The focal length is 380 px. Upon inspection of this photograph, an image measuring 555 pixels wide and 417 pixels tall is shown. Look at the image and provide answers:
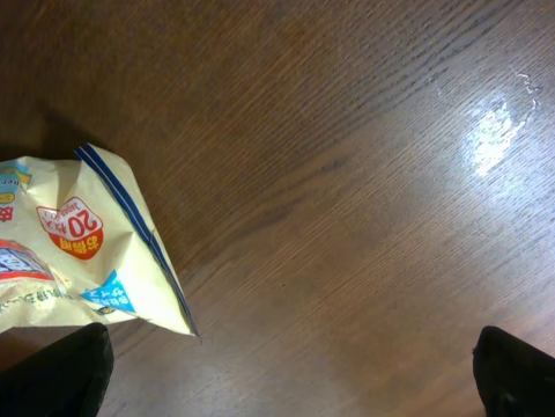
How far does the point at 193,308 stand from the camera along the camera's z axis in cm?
27.7

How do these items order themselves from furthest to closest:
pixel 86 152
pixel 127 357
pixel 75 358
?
pixel 127 357
pixel 86 152
pixel 75 358

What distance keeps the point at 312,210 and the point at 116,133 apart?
0.127 metres

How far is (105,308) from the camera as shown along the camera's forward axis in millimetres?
220

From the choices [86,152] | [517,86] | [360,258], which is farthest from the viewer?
[360,258]

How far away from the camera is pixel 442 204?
25.2 cm

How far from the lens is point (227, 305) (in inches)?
10.93

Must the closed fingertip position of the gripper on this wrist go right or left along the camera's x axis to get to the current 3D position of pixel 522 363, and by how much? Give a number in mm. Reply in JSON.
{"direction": "right", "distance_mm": 47}

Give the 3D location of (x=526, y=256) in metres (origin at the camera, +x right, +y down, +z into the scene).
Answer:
(0.190, 0.036, 0.276)

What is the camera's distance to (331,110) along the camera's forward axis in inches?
8.63

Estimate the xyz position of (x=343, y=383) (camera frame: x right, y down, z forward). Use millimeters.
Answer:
(58, 153, 324)

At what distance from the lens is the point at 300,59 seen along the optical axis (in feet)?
0.676

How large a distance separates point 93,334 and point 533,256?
303 mm

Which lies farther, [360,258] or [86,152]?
[360,258]

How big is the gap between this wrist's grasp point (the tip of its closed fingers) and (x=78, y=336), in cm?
4.9

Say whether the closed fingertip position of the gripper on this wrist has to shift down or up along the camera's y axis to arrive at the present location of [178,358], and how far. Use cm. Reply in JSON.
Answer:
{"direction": "down", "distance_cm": 8.3}

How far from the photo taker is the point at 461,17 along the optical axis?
0.201 meters

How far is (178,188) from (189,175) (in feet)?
0.036

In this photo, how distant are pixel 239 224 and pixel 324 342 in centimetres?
12.6

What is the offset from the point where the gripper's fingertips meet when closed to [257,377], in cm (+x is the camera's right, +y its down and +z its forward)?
(-2.0, 10.5, 21.8)

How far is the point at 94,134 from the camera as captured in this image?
218mm

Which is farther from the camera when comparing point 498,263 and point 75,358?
point 498,263

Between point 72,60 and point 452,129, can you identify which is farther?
point 452,129

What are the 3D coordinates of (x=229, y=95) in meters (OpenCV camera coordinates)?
(-0.027, -0.064, 0.212)

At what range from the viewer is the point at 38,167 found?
0.205 metres

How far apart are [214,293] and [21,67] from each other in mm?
177

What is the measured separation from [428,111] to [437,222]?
0.261ft
